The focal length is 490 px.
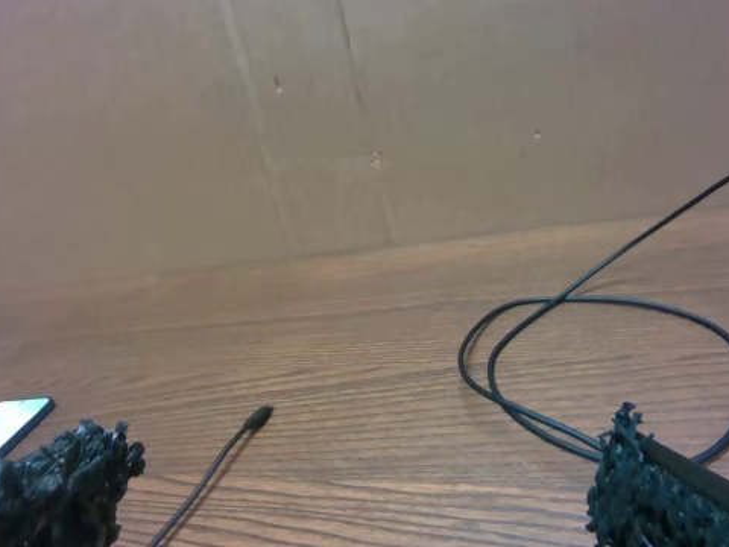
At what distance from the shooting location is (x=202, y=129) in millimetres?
653

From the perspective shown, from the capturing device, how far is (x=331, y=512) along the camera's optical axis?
30.7cm

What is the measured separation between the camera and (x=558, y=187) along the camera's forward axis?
22.69 inches

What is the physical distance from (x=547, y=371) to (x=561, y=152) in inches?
11.58

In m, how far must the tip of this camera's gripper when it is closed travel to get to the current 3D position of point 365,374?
0.334

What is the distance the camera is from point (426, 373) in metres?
0.407

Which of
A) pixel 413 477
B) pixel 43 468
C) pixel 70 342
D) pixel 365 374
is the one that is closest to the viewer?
pixel 43 468

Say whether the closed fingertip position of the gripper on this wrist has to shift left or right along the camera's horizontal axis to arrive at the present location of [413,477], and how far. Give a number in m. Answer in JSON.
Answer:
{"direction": "right", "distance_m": 0.031}

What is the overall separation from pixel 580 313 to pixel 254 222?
0.451 m

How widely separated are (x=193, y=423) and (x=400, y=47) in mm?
443

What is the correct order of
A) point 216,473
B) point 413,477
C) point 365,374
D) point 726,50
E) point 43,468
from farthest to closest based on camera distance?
1. point 726,50
2. point 365,374
3. point 216,473
4. point 413,477
5. point 43,468

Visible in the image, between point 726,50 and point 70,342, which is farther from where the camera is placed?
point 70,342

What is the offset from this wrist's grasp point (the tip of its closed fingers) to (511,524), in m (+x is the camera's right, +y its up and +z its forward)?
(0.081, -0.105, 0.177)

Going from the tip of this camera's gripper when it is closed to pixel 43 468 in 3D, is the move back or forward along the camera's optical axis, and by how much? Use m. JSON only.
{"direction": "back", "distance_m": 0.023}

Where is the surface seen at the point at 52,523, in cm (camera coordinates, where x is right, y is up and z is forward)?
(-4.8, -3.8, 7.5)

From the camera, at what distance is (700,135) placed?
20.34 inches

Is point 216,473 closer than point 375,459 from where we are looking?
No

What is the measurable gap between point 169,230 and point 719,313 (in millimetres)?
680

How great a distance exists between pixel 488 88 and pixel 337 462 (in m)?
0.425

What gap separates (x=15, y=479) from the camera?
68mm

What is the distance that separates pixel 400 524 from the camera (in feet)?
0.946

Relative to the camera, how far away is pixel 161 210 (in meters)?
0.727

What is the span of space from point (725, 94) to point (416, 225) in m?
0.354

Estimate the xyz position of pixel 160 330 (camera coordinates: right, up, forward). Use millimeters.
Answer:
(-248, -69, 598)

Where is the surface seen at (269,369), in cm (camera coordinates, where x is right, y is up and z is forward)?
(-9.0, -9.1, 46.6)

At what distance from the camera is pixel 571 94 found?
0.529 m

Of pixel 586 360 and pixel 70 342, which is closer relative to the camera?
pixel 586 360
